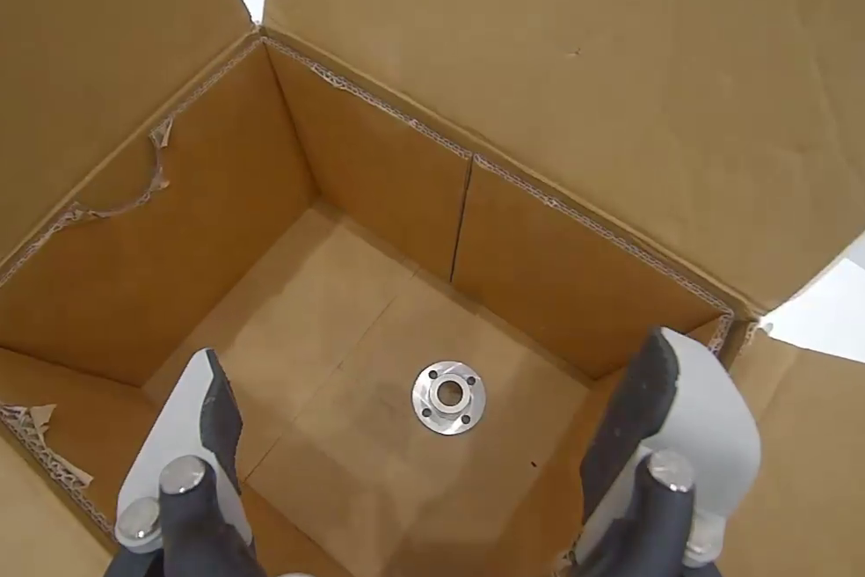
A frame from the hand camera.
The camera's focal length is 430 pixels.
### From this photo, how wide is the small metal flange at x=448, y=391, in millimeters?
about 58 mm

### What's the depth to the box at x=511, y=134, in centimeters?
about 19.6 cm

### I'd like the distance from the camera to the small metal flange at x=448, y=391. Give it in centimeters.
about 33.2 cm

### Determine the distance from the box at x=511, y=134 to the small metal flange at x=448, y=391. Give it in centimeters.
about 19.6 cm

